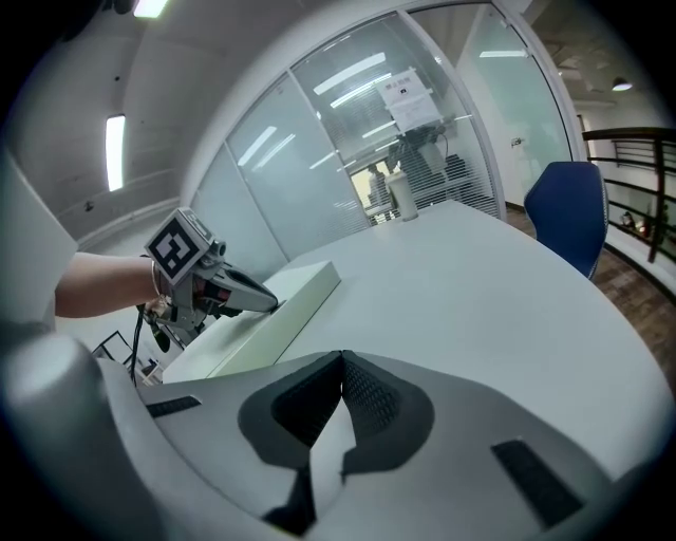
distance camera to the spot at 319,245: 63 inches
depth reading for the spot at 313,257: 32 inches
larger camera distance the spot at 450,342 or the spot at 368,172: the spot at 368,172
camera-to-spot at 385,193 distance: 46 inches
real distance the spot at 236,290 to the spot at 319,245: 57 inches
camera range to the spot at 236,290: 8 inches
